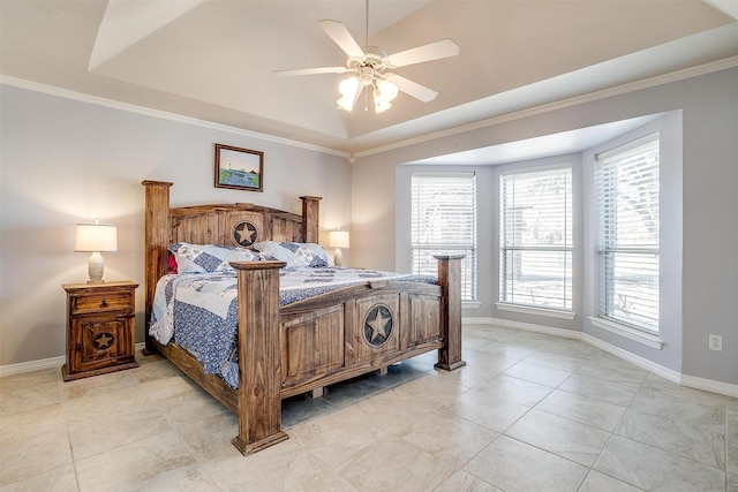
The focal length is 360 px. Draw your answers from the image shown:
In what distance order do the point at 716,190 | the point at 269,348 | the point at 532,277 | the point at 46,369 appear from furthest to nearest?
the point at 532,277 > the point at 46,369 > the point at 716,190 > the point at 269,348

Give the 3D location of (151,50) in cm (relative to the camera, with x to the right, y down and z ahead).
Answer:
(-186, -168, 308)

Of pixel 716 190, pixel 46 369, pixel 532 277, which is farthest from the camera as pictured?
pixel 532 277

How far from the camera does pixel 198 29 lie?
3154 mm

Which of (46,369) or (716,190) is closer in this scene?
(716,190)

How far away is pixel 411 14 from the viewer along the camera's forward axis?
337 centimetres

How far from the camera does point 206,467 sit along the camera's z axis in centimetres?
184

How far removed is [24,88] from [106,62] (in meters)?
0.86

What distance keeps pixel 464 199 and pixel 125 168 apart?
13.4 ft

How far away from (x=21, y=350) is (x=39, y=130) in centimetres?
195

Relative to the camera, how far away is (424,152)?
4.76m

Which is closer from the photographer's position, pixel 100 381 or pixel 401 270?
pixel 100 381

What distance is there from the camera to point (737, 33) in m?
2.37

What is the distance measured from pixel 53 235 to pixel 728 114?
5665 millimetres

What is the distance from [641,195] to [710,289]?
42.6 inches

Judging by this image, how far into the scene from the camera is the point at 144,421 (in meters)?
2.31

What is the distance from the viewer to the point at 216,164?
4246mm

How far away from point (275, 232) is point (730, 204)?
174 inches

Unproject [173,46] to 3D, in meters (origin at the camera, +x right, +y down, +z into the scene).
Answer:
(-1.71, -1.74, 3.14)

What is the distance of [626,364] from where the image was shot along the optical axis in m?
3.39

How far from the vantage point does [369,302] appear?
269cm

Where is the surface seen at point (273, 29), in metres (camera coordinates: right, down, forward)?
(-0.92, -2.09, 3.47)

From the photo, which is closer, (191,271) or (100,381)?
(100,381)
